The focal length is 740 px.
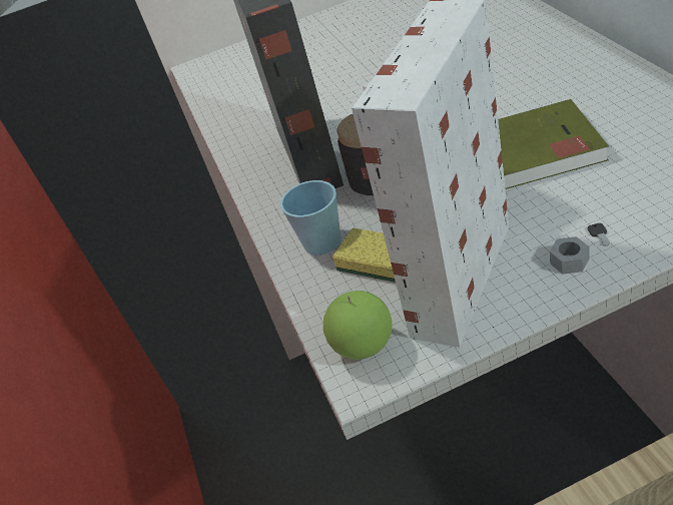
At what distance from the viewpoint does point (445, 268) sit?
72.2 centimetres

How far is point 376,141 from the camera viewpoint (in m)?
0.646

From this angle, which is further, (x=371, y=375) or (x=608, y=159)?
(x=608, y=159)

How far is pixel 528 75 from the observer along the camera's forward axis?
1.171 meters

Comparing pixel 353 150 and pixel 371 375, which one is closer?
pixel 371 375

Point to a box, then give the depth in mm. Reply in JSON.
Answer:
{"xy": [437, 166], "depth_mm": 666}

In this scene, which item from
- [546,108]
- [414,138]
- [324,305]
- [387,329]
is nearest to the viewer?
[414,138]

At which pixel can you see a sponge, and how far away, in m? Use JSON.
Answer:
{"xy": [365, 255], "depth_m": 0.908}

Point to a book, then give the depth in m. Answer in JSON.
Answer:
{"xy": [548, 143], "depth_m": 0.990}

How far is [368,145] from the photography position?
0.654 meters

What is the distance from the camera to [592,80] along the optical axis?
44.05 inches

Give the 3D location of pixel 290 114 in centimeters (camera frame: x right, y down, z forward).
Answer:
(-6.0, -18.0, 97.6)

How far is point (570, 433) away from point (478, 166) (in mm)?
1132

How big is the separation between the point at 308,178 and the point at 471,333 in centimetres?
35.4

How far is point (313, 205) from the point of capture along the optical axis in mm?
980

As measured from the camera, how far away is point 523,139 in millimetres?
1009

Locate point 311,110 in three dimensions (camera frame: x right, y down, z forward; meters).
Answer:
(-0.032, -0.187, 0.980)

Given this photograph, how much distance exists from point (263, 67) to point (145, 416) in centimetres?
92.7

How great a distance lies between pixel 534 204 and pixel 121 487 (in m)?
0.769

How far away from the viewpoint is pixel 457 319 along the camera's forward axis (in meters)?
0.777

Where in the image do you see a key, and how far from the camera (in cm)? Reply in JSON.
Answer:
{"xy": [599, 232], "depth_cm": 87.3}
